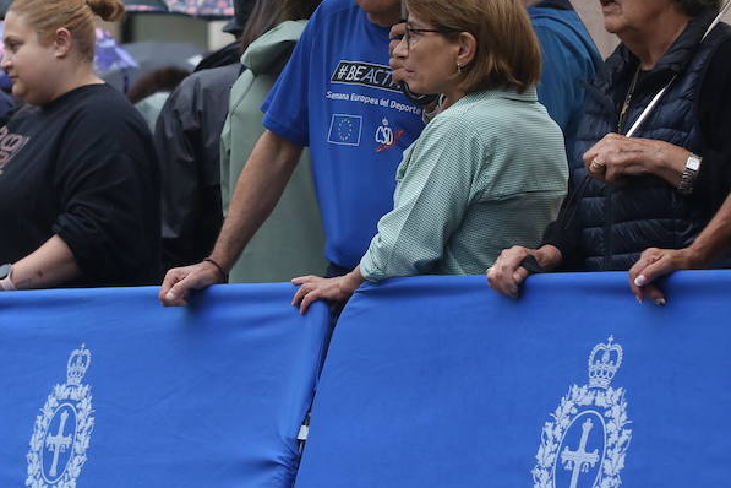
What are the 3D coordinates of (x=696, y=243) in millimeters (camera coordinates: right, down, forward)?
(709, -1, 10239)

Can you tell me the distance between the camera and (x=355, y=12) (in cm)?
1310

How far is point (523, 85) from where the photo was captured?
1170 centimetres

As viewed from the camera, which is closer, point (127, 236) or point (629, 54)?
point (629, 54)

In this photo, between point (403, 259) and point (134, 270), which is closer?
point (403, 259)

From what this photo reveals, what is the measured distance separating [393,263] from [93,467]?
1.48 m

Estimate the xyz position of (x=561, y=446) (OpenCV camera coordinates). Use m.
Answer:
(0.42, 0.44, 10.34)

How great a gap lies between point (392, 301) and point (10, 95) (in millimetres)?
6142

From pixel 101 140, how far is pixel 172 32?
111ft

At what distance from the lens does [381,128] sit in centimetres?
1268

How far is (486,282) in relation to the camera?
36.0 ft

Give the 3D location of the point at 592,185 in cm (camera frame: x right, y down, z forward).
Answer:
(52, -13, 1099)

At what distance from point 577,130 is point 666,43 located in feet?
1.55

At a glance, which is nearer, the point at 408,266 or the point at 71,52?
the point at 408,266

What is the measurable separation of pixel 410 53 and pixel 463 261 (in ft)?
1.81

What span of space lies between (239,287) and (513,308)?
1573mm

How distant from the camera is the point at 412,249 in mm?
11348

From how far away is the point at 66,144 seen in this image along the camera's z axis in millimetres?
13621

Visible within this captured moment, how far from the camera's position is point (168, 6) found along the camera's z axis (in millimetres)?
20480

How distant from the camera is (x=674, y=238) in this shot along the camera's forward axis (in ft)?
35.3

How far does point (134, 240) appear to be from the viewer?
13.6 meters
